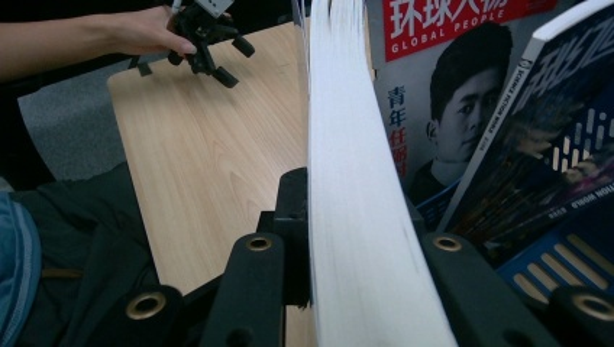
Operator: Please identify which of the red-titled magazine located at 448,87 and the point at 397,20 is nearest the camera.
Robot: It's the point at 397,20.
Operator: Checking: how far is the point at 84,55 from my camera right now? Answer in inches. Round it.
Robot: The depth is 19 inches.
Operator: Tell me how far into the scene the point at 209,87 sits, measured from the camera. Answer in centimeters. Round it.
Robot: Depth: 57 centimeters.
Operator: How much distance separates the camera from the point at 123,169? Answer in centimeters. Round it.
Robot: I'd estimate 53 centimeters.
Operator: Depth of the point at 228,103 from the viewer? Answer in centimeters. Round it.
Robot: Depth: 54 centimeters.
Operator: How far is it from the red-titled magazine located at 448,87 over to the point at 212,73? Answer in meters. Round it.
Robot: Somewhere around 0.36 meters.
